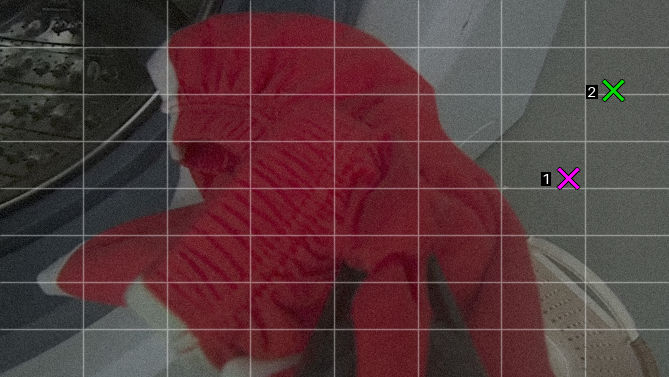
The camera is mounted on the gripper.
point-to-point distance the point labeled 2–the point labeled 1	5.0 inches
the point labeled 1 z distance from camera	22.4 inches
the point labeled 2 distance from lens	23.0 inches
